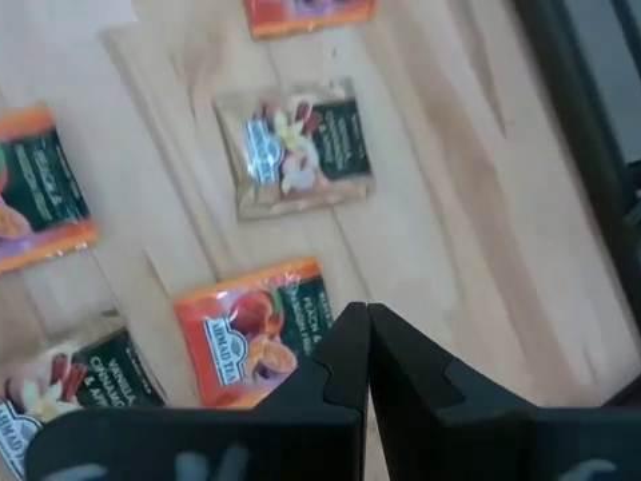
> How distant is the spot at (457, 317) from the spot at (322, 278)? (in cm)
8.7
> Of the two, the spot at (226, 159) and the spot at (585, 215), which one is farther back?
spot at (585, 215)
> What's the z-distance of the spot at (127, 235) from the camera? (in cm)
20.5
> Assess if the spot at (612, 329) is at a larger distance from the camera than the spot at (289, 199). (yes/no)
yes
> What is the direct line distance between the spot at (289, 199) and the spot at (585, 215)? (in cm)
20.5
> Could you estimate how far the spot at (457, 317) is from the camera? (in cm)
25.7
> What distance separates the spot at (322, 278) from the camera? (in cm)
23.3
